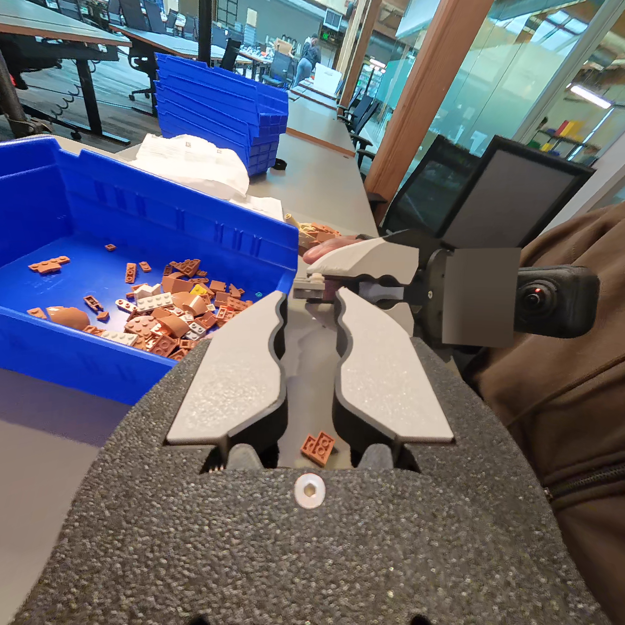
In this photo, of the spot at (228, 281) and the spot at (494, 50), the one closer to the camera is the spot at (228, 281).
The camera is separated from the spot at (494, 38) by 3.26 m.
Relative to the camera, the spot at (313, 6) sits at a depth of 4.83 m.
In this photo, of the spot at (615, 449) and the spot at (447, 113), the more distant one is the spot at (447, 113).
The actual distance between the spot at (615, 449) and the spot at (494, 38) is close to 5.09 m.
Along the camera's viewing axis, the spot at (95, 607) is 0.04 m out.
